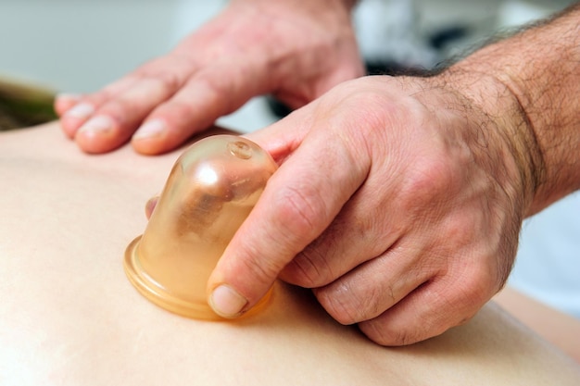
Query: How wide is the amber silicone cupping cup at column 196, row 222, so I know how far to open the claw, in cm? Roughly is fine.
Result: 5 cm
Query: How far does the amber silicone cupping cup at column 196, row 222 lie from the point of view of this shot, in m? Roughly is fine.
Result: 0.36 m
